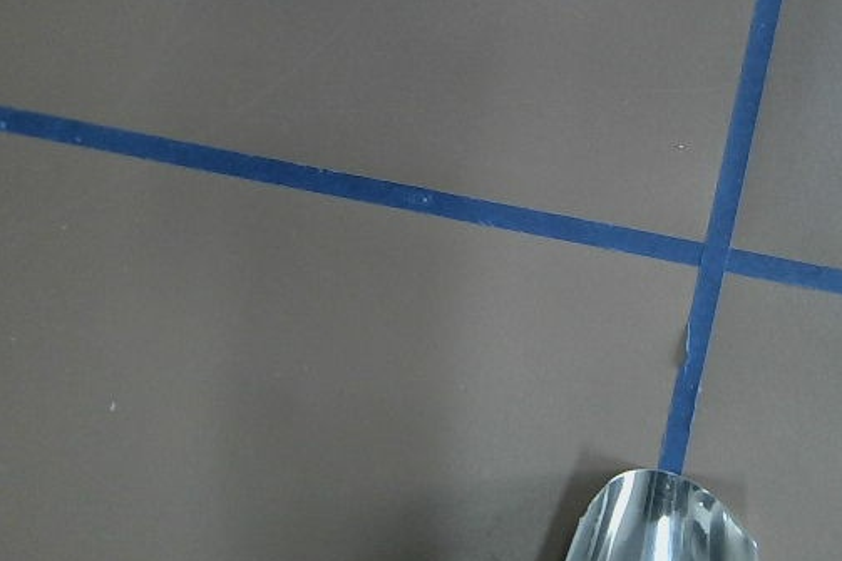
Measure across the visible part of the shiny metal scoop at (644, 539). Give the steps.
True span ≈ 7.3 cm
Edges: (575, 539), (750, 539)
Apparent span = 750 - 575 = 175 px
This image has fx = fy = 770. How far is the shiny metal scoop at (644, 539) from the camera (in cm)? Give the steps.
Distance = focal length × true span / apparent span = 770 × 7.3 / 175 = 32.1 cm
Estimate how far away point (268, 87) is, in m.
0.309
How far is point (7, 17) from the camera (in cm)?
30.6
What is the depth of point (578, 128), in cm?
31.2
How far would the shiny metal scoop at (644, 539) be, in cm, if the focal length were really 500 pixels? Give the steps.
Distance = focal length × true span / apparent span = 500 × 7.3 / 175 = 20.9 cm
